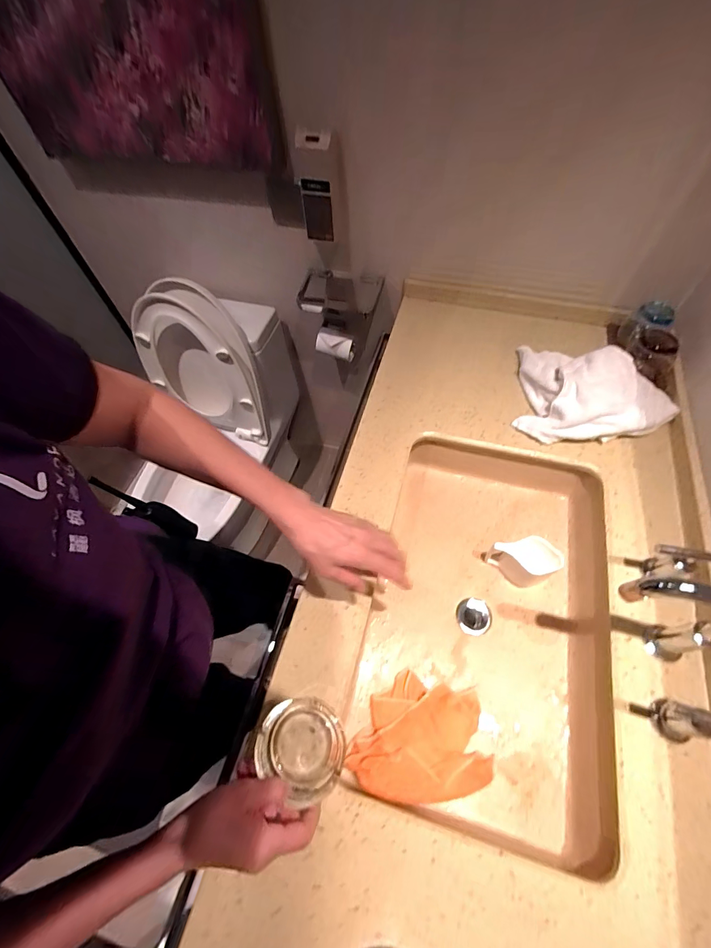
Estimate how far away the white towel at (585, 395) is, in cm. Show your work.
Edge pixels: (516, 418), (676, 416)
Actual size ≈ 31.2 cm
Apparent size = √((676 - 516)² + (418 - 416)²) = 160 px
Focal length ≈ 380 px
Depth = focal length · actual size / apparent size = 380 · 31.2 / 160 = 74.1 cm
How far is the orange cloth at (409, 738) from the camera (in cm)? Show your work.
Edge pixels: (343, 763), (493, 763)
Actual size ≈ 22.6 cm
Apparent size = 493 - 343 = 150 px
Depth = focal length · actual size / apparent size = 380 · 22.6 / 150 = 57.3 cm
